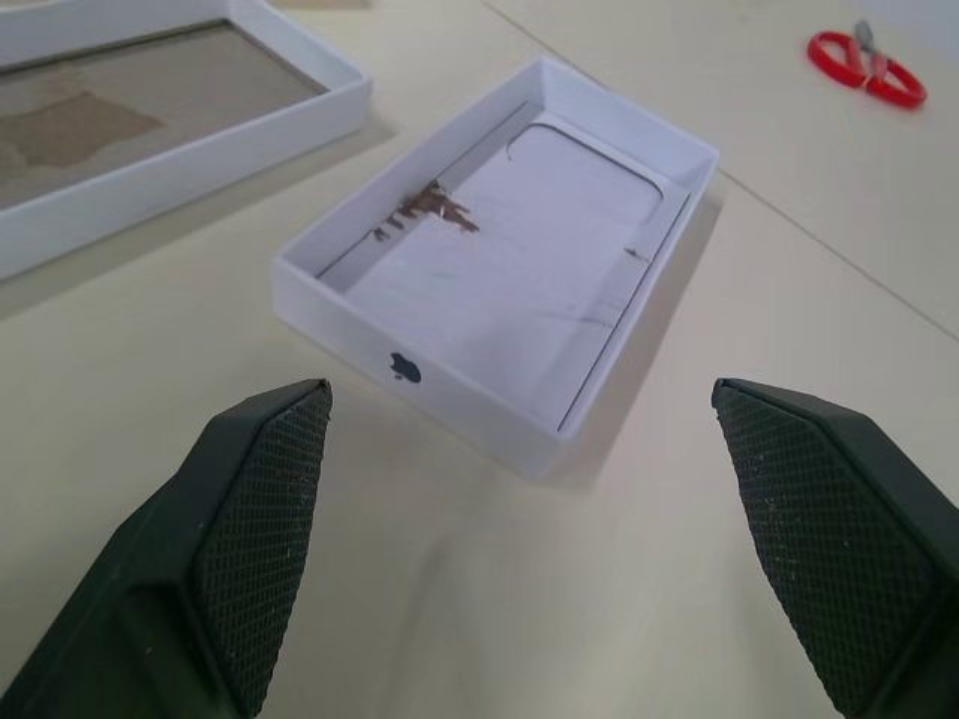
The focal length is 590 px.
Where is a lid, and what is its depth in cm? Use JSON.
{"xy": [493, 298], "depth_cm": 22.1}
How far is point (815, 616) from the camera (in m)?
0.074
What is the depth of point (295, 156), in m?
0.238
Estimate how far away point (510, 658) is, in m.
0.147
